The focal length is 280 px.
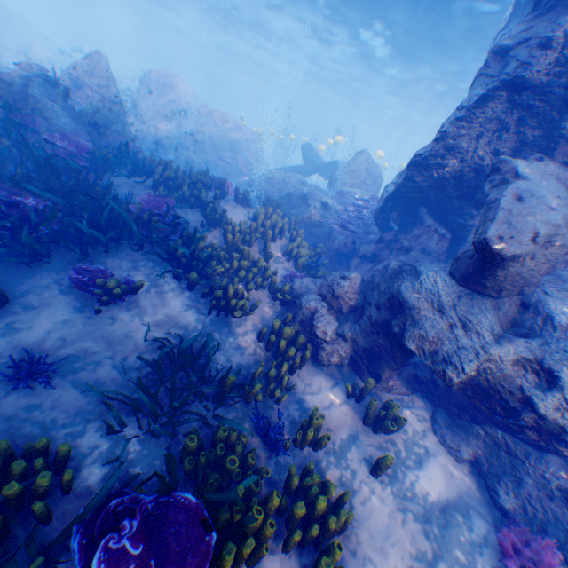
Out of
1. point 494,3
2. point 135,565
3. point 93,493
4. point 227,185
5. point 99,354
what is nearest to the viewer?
point 135,565

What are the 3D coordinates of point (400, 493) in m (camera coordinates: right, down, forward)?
(1.92, 3.44, 4.68)

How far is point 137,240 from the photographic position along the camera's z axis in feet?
22.0

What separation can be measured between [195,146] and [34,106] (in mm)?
10990

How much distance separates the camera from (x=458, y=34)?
16703 millimetres

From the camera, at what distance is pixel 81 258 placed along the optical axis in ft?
18.6

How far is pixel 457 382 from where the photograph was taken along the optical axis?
14.4 feet

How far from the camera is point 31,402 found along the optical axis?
3947mm

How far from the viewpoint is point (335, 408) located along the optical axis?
5660 mm

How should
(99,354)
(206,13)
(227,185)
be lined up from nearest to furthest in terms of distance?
(99,354)
(227,185)
(206,13)

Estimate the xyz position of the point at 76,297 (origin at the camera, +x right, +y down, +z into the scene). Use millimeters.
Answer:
(-3859, 256, 5289)

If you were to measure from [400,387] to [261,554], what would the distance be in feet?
14.2

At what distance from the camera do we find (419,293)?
510cm

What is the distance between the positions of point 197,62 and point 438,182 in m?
84.5

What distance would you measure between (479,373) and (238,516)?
13.1ft

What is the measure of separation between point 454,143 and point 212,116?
19709 millimetres

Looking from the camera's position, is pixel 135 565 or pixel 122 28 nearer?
pixel 135 565

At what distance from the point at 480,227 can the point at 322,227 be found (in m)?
7.12

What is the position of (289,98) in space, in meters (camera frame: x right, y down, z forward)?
(1.42, -45.45, 69.75)

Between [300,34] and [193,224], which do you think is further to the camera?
[300,34]

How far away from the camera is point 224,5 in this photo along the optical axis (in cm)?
2631

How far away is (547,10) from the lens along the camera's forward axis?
5.20 metres
